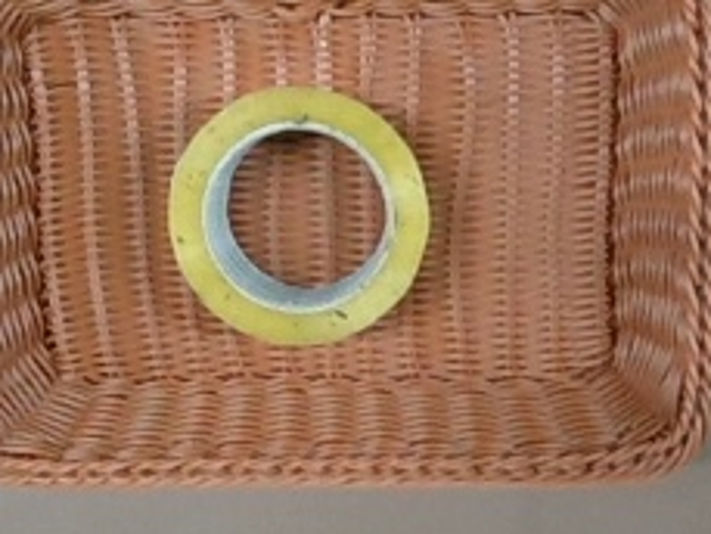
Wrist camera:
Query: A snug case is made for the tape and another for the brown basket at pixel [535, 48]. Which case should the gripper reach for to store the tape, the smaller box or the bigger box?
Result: the smaller box
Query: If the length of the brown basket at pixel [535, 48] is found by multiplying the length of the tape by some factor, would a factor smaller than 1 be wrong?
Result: yes
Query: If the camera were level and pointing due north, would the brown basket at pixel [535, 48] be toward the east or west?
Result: east
